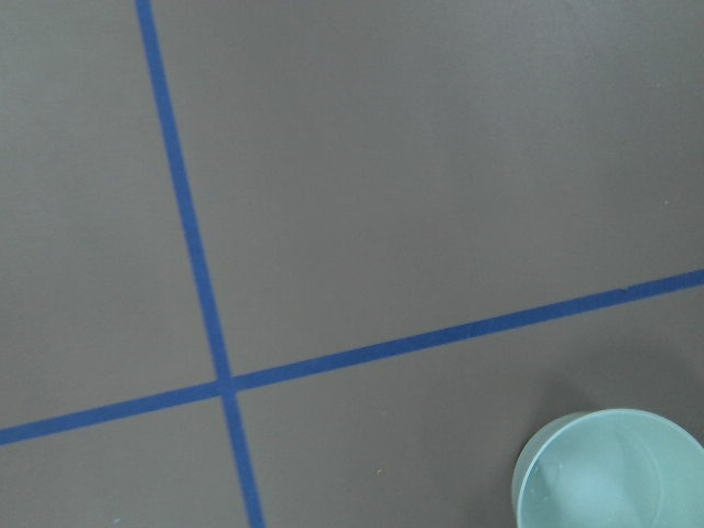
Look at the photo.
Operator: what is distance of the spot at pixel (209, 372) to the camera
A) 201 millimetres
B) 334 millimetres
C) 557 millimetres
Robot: B
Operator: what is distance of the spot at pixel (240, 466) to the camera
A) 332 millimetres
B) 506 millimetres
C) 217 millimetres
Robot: A
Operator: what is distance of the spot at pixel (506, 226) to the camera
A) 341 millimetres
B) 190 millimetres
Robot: A
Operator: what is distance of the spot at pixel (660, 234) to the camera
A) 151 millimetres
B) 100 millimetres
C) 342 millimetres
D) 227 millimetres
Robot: C
